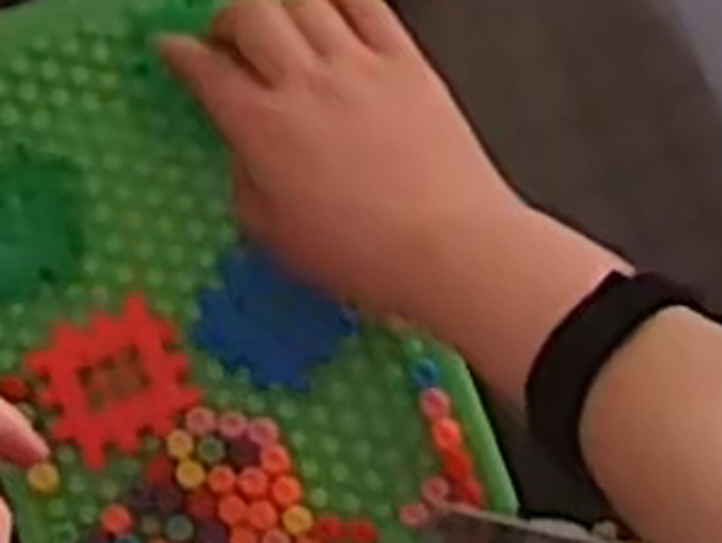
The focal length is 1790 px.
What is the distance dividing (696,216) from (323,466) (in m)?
0.170

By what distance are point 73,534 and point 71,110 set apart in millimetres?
157

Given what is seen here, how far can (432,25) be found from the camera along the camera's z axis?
70.1 centimetres

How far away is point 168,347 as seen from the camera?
64.8 cm

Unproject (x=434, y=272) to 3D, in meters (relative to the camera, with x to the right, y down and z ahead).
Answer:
(0.023, 0.000, 0.560)

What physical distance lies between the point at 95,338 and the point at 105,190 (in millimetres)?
55

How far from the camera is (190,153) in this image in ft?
2.185

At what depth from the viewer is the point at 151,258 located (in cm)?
65.6

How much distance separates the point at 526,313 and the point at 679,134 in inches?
7.08

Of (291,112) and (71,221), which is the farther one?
(71,221)

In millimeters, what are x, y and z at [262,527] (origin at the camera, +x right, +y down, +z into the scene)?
(-35, 90, 629)

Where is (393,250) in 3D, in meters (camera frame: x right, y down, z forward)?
(0.010, -0.006, 0.570)

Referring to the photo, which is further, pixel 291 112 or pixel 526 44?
pixel 526 44

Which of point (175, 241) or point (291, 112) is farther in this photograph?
point (175, 241)

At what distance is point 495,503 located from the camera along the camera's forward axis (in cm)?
62.3

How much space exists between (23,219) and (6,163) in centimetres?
2.1

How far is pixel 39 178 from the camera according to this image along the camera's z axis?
0.656 meters

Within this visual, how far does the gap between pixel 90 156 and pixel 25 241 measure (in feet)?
0.130

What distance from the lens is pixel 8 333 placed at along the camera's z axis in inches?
25.95

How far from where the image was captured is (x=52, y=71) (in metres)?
0.673

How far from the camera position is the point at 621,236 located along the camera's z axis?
2.185 feet
